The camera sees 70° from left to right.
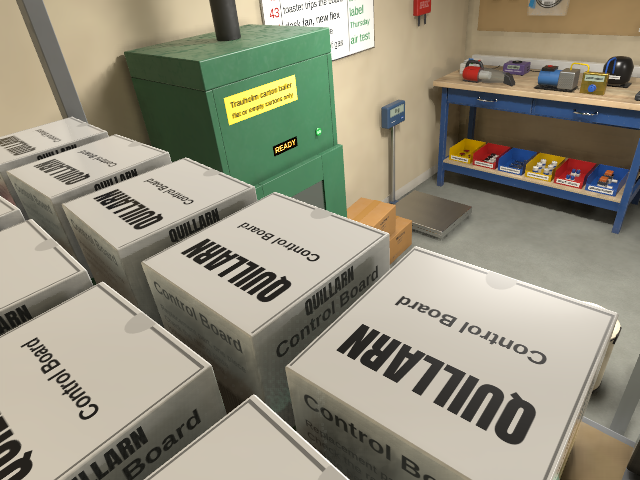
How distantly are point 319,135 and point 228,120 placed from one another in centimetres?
51.4

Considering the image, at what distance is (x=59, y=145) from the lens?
2.108 ft

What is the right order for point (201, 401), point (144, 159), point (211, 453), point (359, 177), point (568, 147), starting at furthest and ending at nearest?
1. point (568, 147)
2. point (359, 177)
3. point (144, 159)
4. point (201, 401)
5. point (211, 453)

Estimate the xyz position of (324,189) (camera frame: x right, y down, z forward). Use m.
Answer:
(0.021, -0.239, 2.166)

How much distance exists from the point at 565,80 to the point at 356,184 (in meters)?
1.510

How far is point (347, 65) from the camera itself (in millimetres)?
2870

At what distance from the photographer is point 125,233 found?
413 mm

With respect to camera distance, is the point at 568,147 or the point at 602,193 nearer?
the point at 602,193

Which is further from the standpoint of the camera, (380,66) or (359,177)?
(359,177)

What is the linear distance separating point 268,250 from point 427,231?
3.041 metres

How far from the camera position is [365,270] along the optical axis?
365 millimetres

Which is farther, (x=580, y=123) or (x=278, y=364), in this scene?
(x=580, y=123)

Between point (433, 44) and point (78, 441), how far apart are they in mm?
3782

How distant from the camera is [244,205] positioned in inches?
18.57

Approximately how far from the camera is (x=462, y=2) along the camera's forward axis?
3629mm

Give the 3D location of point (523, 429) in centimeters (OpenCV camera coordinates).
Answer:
(9.7, 9.0, 21.8)

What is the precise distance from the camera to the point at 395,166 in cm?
365.4

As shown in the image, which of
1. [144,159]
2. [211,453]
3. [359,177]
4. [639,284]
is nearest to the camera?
[211,453]

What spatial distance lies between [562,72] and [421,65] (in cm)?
98.5

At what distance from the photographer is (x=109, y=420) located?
0.243 metres

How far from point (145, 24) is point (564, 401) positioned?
2.100m

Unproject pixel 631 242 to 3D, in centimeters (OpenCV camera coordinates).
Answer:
(207.7, 1.7, 304.8)

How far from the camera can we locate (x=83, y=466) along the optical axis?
0.735ft
